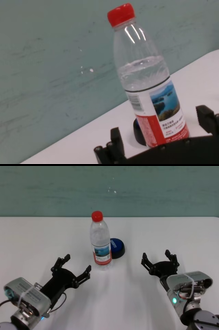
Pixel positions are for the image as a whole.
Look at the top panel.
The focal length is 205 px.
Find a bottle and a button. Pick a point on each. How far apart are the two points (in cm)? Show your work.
Bottle: at (147, 78), depth ≈ 24.6 cm
Button: at (138, 133), depth ≈ 36.2 cm
Offset in the image plane ≈ 9.2 cm
Depth offset = 36.2 - 24.6 = 11.6 cm
Straight-line distance = sqrt(offset in the image plane^2 + depth offset^2) = sqrt(9.2^2 + 11.6^2) = 14.8 cm
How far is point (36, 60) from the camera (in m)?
0.476
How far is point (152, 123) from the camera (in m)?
0.263
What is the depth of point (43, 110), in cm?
49.3
